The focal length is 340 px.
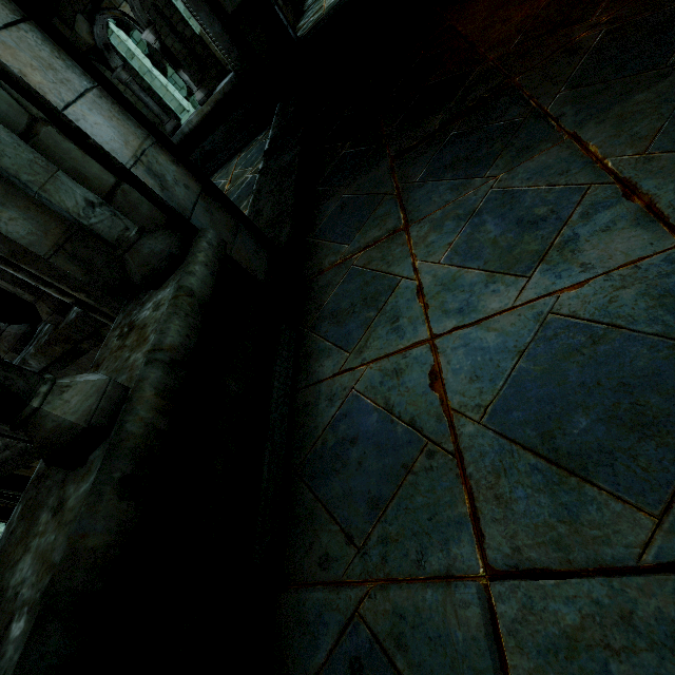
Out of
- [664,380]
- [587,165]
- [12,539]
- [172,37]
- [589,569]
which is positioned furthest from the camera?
[172,37]

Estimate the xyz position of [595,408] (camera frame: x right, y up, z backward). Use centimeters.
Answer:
(87, -24, -114)

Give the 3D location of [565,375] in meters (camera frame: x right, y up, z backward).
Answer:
(0.84, -0.14, -1.24)

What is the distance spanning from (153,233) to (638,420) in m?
2.18

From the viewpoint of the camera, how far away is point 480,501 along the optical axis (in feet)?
3.92

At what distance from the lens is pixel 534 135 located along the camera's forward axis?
204 centimetres

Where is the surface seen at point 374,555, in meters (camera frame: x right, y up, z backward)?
(0.15, -0.84, -1.31)

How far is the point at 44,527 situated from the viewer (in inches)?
44.0

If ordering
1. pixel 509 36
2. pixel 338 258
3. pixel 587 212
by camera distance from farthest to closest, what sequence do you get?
1. pixel 509 36
2. pixel 338 258
3. pixel 587 212

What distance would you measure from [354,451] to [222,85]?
7.31 metres

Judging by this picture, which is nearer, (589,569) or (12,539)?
(589,569)

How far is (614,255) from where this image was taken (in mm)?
1367

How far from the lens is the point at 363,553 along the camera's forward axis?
1.34 m

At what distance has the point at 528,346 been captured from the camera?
138 centimetres

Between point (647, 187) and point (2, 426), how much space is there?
6053mm

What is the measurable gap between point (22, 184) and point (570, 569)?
8.11 feet

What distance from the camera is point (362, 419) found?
167 centimetres

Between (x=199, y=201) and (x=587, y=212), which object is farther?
(x=199, y=201)

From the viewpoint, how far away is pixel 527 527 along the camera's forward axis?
108cm

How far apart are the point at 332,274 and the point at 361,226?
442 millimetres

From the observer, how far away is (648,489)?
0.97 m

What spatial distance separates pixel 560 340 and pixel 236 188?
5619 mm

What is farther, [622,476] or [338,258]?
[338,258]
